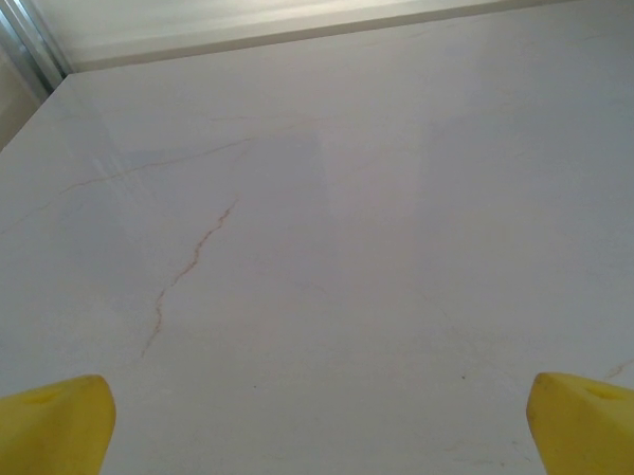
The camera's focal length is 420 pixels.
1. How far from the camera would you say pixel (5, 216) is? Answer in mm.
266 mm.
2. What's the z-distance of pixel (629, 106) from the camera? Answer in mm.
250 mm.
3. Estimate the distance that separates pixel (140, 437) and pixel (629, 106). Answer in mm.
313 mm.
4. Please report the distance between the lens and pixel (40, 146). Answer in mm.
324 mm.
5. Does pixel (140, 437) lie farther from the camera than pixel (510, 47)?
No.
